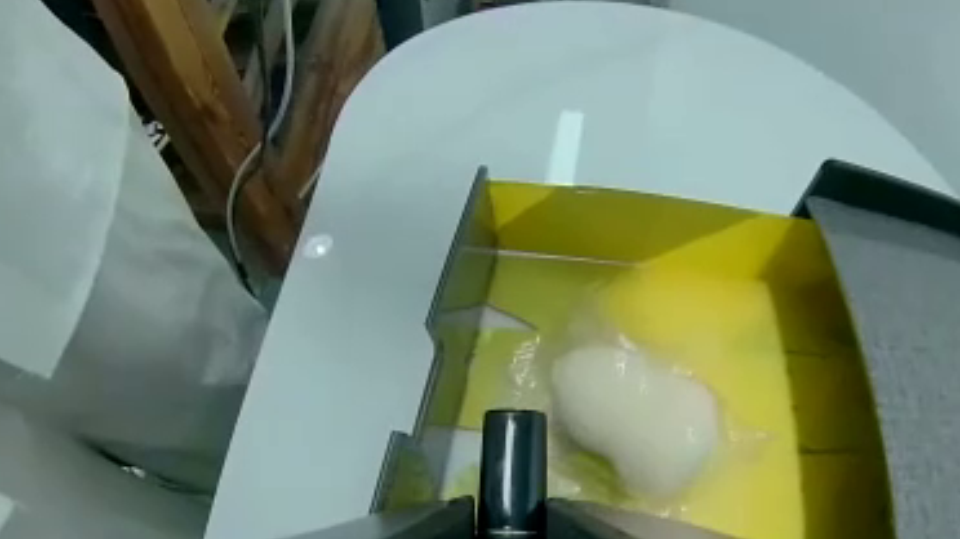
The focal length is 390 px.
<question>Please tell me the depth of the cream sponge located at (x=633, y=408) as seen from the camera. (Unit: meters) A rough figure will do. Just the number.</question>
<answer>0.11</answer>
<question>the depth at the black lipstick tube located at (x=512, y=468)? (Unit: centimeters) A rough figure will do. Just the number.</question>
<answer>12</answer>
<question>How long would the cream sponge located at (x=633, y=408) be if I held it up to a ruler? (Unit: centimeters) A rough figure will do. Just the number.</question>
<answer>6</answer>
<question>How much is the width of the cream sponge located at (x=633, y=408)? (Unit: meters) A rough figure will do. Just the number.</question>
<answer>0.04</answer>
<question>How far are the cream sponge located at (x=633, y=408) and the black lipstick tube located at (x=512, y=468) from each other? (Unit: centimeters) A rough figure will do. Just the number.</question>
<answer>4</answer>
